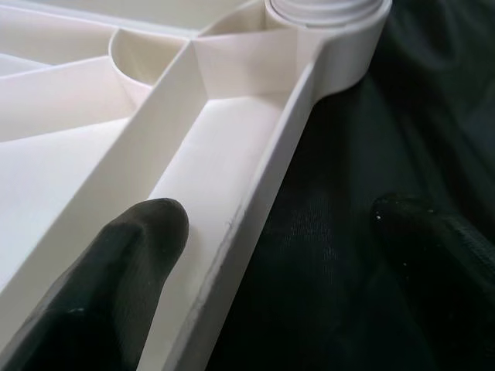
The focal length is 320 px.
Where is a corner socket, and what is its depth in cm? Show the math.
Position in the image: (329, 23)
Endpoints: (271, 14), (372, 14)
Size in pixels = 372 - 271 = 101 px
True size: about 4.6 cm
Depth = focal length * true size / size in pixels = 320 * 4.6 / 101 = 14.6 cm
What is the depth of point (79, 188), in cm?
11.2
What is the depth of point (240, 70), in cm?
16.8
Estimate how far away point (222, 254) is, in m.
0.086
